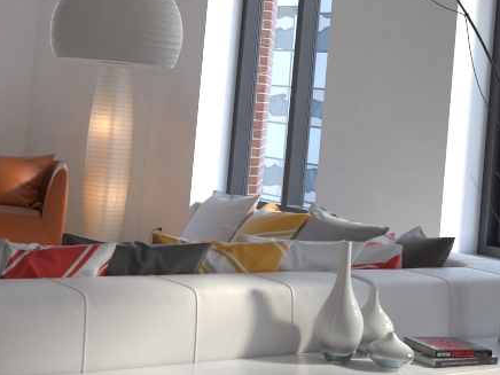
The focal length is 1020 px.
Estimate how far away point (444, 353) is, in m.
3.573
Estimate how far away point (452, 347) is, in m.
3.552
